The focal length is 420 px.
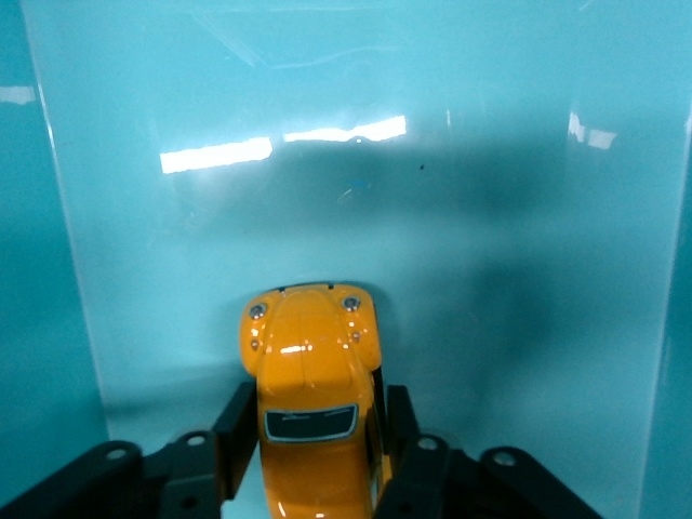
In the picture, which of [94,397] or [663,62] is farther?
[94,397]

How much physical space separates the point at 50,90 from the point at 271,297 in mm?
107

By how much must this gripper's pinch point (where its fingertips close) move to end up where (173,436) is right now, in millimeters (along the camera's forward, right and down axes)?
(12, -64, 11)

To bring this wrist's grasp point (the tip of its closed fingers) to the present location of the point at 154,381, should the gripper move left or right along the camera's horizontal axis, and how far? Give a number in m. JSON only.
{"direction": "left", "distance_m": 0.070}

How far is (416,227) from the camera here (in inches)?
6.01

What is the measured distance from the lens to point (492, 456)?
0.359 feet

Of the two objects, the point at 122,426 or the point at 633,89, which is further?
the point at 122,426

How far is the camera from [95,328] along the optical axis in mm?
167

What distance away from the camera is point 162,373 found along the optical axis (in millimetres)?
170

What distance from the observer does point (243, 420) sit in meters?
0.136

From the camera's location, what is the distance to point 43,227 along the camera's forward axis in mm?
148

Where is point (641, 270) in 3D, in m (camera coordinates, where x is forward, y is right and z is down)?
(0.153, 0.107, 0.002)

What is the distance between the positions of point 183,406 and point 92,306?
54 millimetres

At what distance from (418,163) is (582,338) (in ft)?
0.301

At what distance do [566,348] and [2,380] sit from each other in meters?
0.195

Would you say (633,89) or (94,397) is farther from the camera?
(94,397)

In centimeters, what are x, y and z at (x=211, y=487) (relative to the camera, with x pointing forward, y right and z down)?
(8.9, -3.0, 4.8)

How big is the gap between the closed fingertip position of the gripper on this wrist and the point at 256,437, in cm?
2.6

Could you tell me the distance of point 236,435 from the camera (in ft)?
0.417

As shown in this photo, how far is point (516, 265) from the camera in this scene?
15.4 cm

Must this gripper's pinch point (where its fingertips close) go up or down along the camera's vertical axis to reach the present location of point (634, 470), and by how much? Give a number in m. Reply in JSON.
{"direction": "down", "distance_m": 0.023}

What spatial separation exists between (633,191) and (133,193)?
0.180 metres

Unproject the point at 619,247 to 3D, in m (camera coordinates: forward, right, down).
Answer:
(0.151, 0.098, -0.006)

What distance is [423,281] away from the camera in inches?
6.18

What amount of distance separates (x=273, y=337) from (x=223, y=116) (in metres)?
0.079
